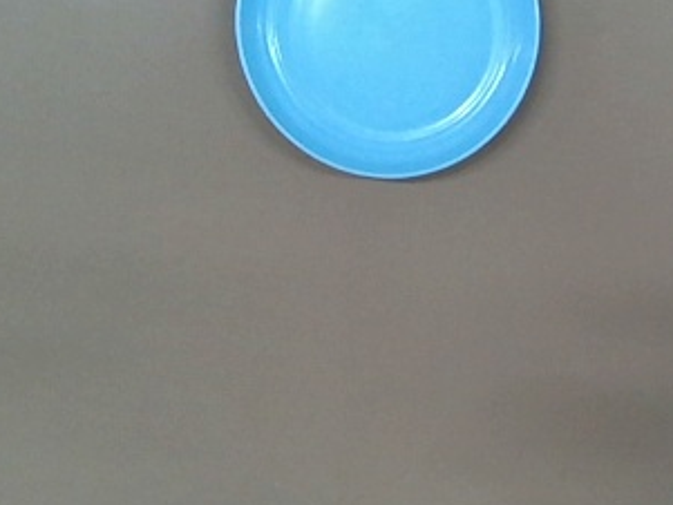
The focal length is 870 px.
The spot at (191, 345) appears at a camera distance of 652mm.
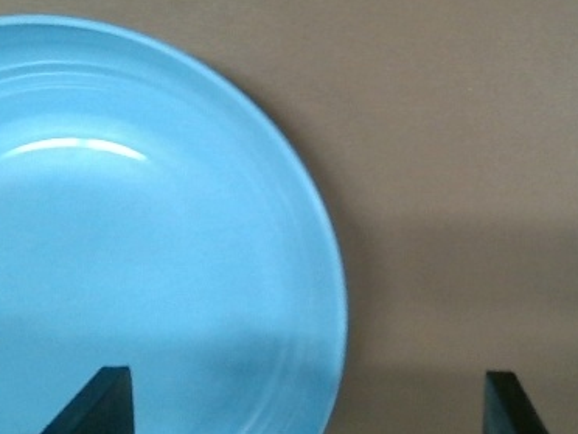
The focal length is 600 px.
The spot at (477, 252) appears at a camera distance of 220mm.
